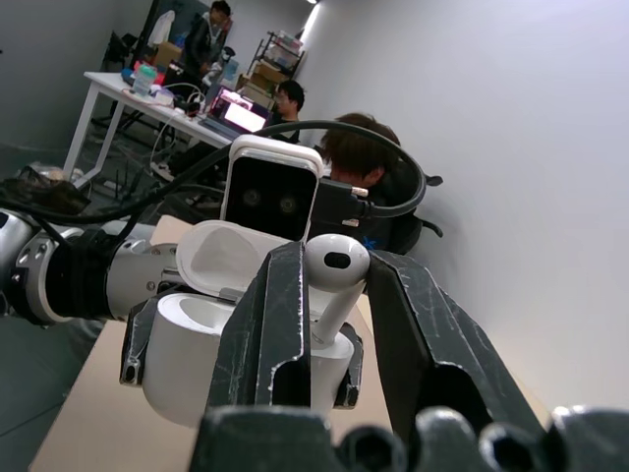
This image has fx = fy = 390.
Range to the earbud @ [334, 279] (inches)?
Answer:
The camera is 3.8 in from the earbud @ [334, 279].
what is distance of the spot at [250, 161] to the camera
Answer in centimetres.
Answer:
Roughly 17.9 cm.
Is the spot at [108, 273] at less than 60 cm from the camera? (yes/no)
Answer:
Yes
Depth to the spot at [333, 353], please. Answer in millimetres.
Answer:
The depth is 118 mm.
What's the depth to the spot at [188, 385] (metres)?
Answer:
Approximately 0.104 m.
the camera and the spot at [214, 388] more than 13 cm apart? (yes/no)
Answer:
No
